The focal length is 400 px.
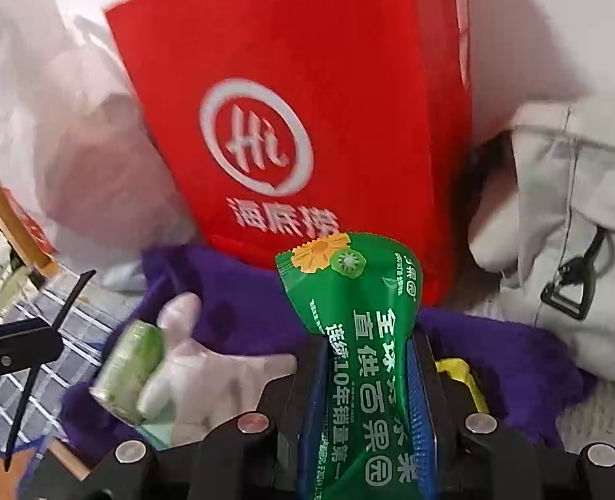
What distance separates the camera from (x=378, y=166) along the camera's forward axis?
0.225m

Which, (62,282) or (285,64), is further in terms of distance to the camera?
(62,282)

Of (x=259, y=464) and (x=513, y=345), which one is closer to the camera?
(x=259, y=464)

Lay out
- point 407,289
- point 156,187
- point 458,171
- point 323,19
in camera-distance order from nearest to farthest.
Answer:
point 407,289 < point 323,19 < point 458,171 < point 156,187

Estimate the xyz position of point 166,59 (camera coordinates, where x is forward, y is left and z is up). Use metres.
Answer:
(0.242, 0.100, 0.127)

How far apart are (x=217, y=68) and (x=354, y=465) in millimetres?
224

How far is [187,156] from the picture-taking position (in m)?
0.303

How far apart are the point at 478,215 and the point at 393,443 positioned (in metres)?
0.210

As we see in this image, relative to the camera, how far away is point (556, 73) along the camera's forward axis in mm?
238

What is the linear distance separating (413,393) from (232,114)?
0.693 feet

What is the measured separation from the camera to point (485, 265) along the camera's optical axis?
0.256 m

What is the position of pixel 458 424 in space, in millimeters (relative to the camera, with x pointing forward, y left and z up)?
(71, -29, -35)

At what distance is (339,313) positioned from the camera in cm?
12.2

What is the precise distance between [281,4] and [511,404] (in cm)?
26.3

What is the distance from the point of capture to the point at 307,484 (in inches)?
2.58

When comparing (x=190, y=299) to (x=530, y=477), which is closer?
(x=530, y=477)

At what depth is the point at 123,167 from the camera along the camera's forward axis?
13.70 inches

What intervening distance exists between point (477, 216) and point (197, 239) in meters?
0.272

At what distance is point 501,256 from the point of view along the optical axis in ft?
0.815

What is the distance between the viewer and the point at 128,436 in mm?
286

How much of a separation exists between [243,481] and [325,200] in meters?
0.215

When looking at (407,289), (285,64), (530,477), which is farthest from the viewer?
(285,64)

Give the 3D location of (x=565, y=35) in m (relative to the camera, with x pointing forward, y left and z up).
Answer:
(0.216, -0.180, 0.157)
